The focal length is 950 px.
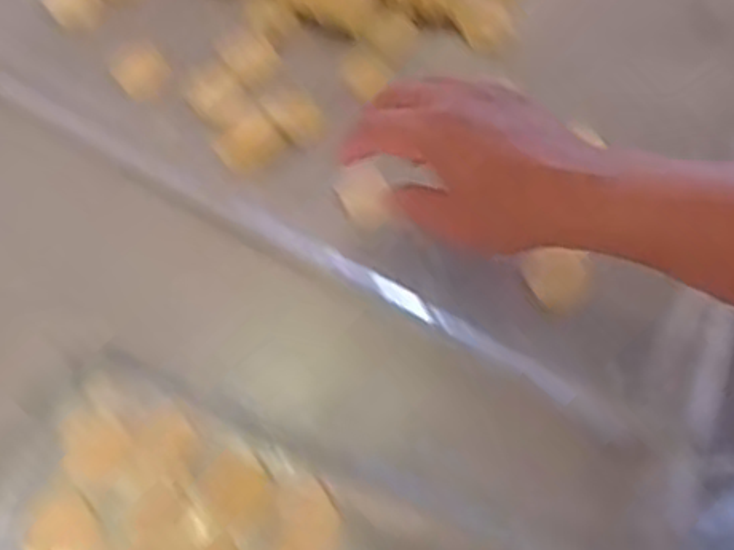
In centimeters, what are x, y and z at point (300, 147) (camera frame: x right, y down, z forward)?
(-3.9, -7.9, 58.0)

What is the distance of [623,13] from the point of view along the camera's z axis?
60.4 cm

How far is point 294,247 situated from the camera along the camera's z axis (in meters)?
0.56

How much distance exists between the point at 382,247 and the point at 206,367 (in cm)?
11.3

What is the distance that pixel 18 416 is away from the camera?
510mm

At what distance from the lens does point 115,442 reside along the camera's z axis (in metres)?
0.50

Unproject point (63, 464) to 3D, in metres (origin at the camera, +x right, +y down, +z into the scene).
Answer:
(-0.145, 0.088, 0.498)

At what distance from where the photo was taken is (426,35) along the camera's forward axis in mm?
597

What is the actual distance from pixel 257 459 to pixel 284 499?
0.02 meters

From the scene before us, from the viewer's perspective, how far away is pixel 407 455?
511mm

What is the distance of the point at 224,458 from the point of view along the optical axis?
1.625ft

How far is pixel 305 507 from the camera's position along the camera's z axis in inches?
19.31

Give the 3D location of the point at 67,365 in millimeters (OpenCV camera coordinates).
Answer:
(-151, 43, 515)

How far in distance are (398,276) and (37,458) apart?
0.20 metres

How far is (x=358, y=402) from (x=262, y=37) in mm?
243

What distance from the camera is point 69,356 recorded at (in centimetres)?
51.7
